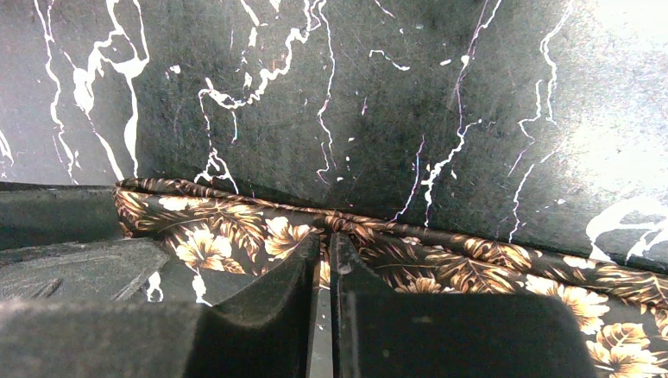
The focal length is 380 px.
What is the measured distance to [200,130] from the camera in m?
0.155

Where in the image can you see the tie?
(460, 261)

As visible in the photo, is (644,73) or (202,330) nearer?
(202,330)

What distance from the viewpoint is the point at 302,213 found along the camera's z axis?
0.147 m

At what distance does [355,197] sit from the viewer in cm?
14.1

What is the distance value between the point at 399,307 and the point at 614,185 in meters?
0.106

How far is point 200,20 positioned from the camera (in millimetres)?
132

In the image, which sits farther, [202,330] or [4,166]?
[4,166]

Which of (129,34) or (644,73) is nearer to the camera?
(644,73)

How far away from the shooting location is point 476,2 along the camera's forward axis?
3.88 inches

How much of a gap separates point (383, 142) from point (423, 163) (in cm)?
1.5

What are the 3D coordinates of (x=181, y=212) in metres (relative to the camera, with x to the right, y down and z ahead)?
(-0.063, 0.010, 0.156)

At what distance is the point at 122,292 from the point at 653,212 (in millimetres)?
176

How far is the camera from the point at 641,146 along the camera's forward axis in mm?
99

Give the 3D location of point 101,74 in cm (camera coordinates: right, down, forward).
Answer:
(-9.9, -4.9, 16.2)

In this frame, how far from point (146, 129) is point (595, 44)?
6.56 inches

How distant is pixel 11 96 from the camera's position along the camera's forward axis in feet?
0.630

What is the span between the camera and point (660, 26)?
87 millimetres
